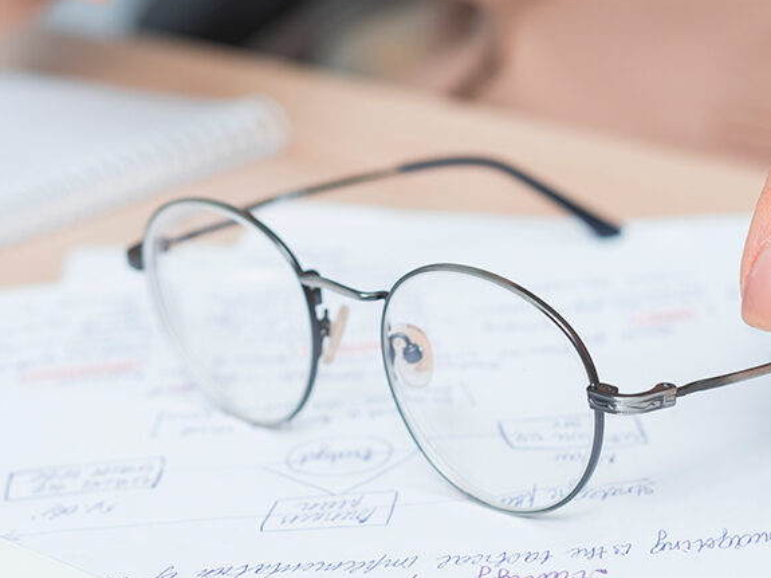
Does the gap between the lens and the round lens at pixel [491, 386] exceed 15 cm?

Yes

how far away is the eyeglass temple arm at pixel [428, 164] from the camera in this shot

43.1 cm

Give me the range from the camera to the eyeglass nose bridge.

35.8 cm

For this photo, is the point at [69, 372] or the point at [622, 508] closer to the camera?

The point at [622, 508]

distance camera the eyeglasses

34.9 cm

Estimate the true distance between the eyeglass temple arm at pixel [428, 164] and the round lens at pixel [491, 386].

9.2 cm

